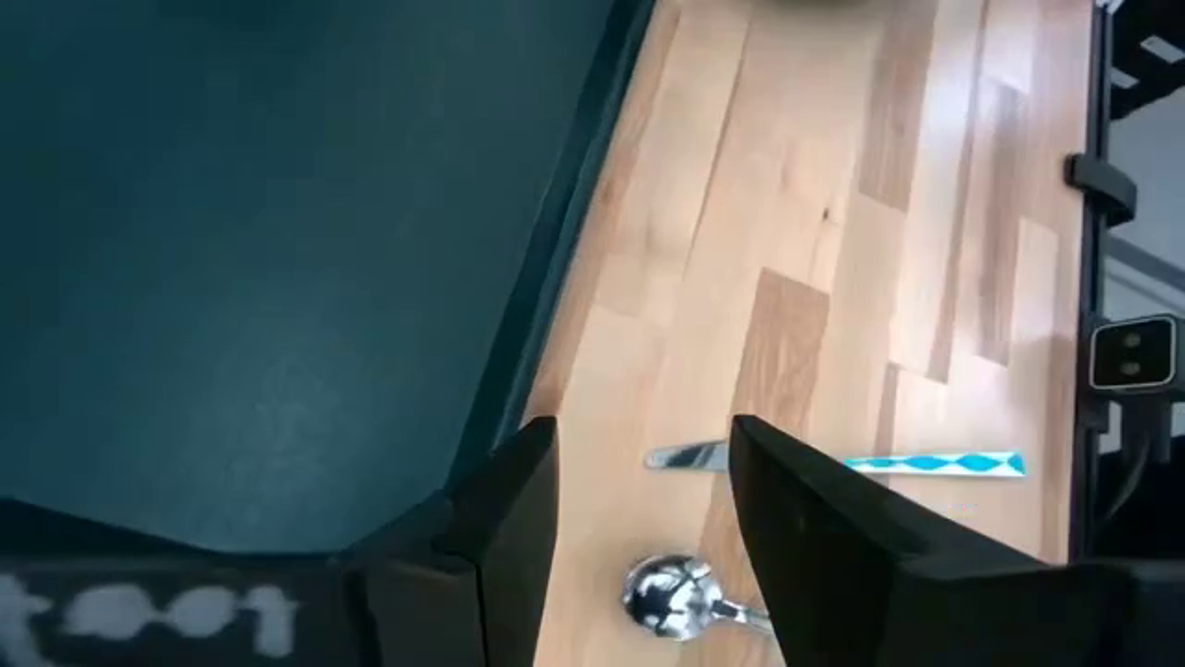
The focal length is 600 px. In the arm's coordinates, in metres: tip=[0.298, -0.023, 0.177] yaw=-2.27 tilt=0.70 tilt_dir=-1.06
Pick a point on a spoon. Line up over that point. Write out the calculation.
Spoon: pixel (673, 595)
Going straight down, the gripper lands at: (507, 491)
Gap right in the picture ≈ 0.075 m
Gap up in the picture ≈ -0.046 m
Picture right, in the arm's axes = (cos(yaw), sin(yaw)) = (cos(-2.27), sin(-2.27)) = (-0.644, -0.765)
Picture up, in the arm's axes = (-sin(yaw), cos(yaw)) = (0.765, -0.644)
Move = gap right × picture right + gap up × picture up = 0.075 × (-0.644, -0.765) + (-0.046) × (0.765, -0.644) = (-0.083, -0.028) m
Goal = tip + move = (0.298, -0.023) + (-0.083, -0.028) = (0.215, -0.051) m
Distance to move = √((-0.083)² + (-0.028)²) = 0.088 m
Lined up before moving (within 0.02 m)? 0.088 ≥ 0.02, so no
